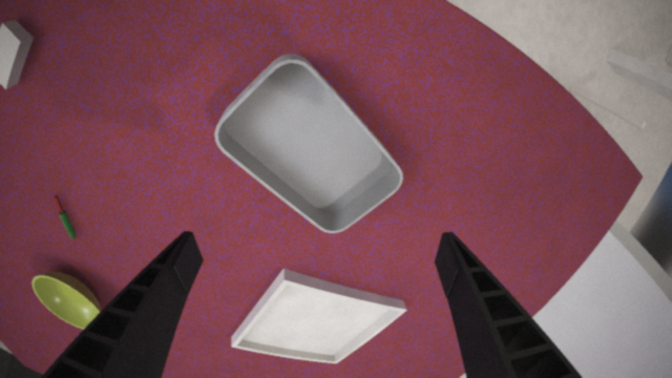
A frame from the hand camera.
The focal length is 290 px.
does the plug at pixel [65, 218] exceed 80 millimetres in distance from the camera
yes
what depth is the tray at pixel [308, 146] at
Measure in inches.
8.0 inches
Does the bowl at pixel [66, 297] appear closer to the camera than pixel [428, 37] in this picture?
no
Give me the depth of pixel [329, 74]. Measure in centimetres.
17.9 centimetres
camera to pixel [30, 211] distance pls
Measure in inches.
7.2 inches
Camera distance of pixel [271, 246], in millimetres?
252 millimetres
